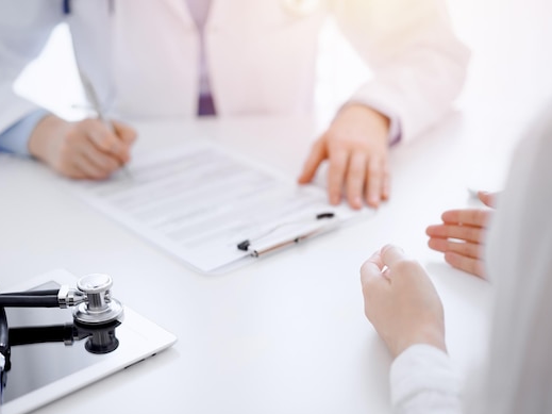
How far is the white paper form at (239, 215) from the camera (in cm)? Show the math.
Opposite edges: (75, 188), (368, 213)
Physical size ≈ 38.6 cm
Size in the image = √((368 - 75)² + (213 - 188)²) = 294 px
Focal length ≈ 750 px
Distance from the camera = focal length · physical size / size in the image = 750 · 38.6 / 294 = 98.5 cm
